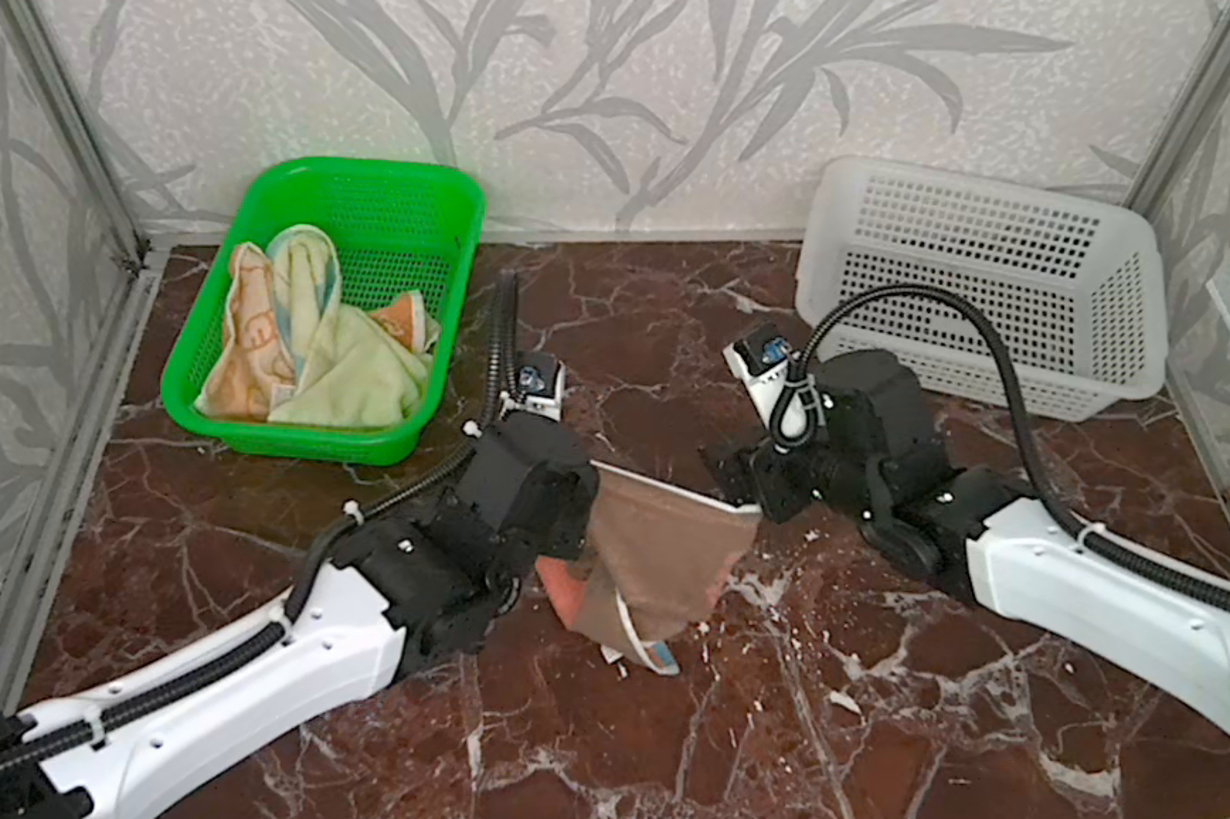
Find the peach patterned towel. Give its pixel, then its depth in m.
(254, 371), 1.033 m
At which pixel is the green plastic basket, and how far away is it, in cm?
(411, 227), 115.4 cm
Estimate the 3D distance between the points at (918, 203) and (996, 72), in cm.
15.9
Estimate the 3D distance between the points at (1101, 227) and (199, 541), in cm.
99.4
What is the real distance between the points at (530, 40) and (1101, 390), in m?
0.663
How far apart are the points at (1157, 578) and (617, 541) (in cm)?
40.6
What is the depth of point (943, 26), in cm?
107.1
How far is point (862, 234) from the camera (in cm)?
122.3
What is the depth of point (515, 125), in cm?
116.5
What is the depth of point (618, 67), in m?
1.110
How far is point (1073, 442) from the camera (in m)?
1.068
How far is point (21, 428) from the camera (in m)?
1.063
